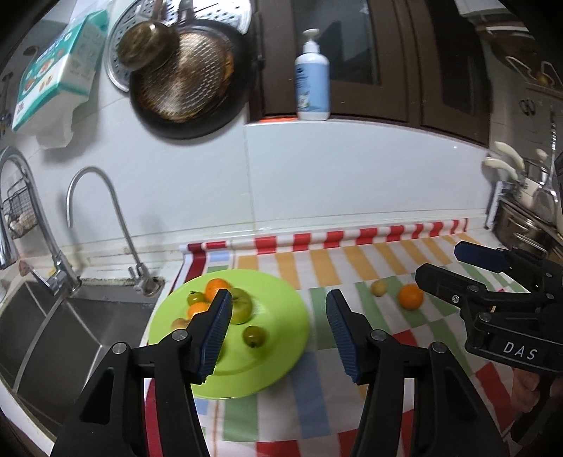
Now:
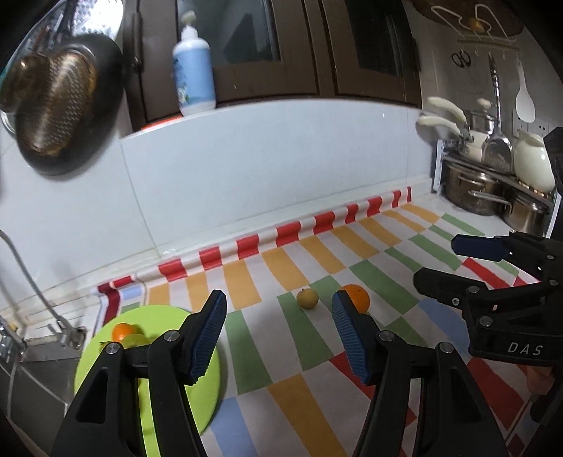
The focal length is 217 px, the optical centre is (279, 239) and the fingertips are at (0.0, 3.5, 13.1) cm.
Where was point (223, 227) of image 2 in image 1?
[317, 219]
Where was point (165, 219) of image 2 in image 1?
[270, 201]
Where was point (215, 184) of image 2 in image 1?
[319, 181]
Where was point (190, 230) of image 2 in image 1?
[288, 215]
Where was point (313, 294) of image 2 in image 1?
[384, 286]
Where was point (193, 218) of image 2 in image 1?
[294, 205]
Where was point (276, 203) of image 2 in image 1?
[362, 209]
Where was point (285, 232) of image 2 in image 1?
[365, 234]
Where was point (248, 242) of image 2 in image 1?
[335, 235]
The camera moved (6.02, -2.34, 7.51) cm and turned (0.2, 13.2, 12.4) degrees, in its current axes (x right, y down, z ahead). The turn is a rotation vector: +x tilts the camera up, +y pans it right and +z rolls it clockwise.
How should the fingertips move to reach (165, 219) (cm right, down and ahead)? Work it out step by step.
In image 1: (270, 201)
Lens distortion: too large to triangulate
Estimated depth ≈ 31.2 cm
Right of the camera ≈ -18.3 cm
Down from the camera ≈ -3.1 cm
From the fingertips = (right, down, depth) - fingertips = (-18.3, -3.1, 31.2) - (0.0, 3.5, 13.1) = (-18.3, -6.6, 18.1) cm
Between the fingers? no
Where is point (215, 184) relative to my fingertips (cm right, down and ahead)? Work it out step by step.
In image 1: (319, 181)
Lens distortion: too large to triangulate
Estimated depth ≈ 32.1 cm
Right of the camera ≈ -10.0 cm
Down from the camera ≈ -8.6 cm
From the fingertips = (right, down, depth) - fingertips = (-10.0, -8.6, 32.1) - (0.0, 3.5, 13.1) = (-10.0, -12.1, 19.0) cm
Between the fingers? no
